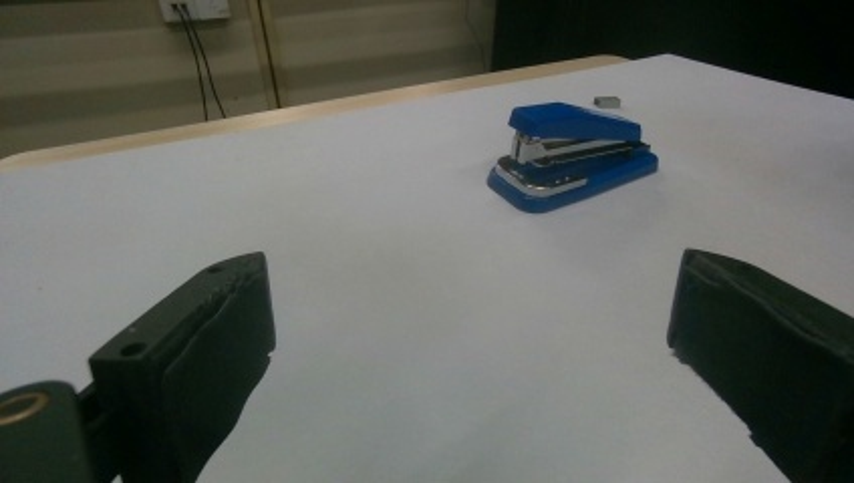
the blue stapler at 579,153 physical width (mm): 68
